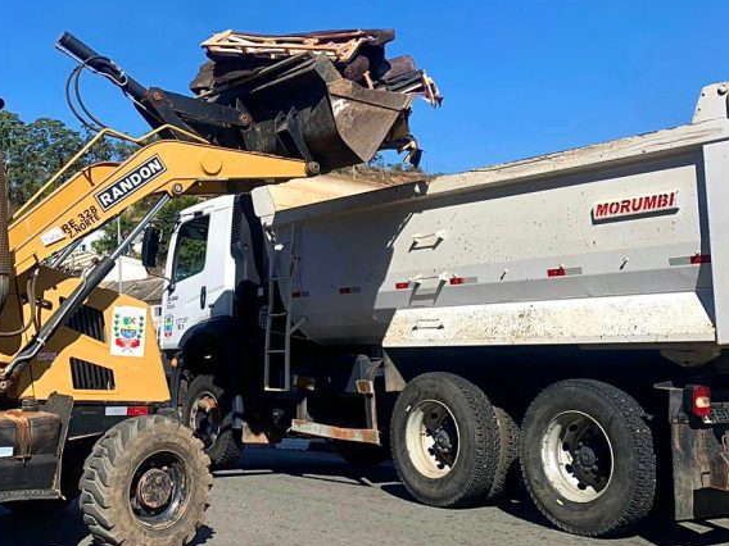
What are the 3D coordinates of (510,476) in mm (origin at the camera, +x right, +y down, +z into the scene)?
(1337, 1883, 9085)

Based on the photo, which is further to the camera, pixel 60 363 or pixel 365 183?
pixel 365 183

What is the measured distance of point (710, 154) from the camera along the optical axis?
6.72 meters

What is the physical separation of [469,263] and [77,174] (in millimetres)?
3458

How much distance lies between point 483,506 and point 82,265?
402 cm

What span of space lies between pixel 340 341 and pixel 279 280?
0.97 m

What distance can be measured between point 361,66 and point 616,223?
224 cm

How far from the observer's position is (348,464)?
1159 centimetres

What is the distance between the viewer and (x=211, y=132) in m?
7.51

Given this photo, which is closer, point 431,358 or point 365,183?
point 431,358

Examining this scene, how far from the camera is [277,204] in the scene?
33.8 feet

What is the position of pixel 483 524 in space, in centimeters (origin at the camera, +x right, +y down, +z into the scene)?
(92, 198, 769)

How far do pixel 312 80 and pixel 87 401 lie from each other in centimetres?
284

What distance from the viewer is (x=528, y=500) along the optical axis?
29.3ft

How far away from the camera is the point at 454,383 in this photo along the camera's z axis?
27.3ft

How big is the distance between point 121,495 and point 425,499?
3.36 m

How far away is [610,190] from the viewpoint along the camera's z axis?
7378mm

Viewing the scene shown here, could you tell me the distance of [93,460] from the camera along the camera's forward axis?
5853 mm

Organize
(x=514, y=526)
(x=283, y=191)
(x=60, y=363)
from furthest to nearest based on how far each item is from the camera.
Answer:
(x=283, y=191) → (x=514, y=526) → (x=60, y=363)

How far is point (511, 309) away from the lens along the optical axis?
8.04 meters

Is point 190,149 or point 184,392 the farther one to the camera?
point 184,392

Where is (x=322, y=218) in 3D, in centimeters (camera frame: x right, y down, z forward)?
(-42, -55, 966)

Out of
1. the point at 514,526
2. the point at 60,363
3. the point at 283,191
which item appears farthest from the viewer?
the point at 283,191
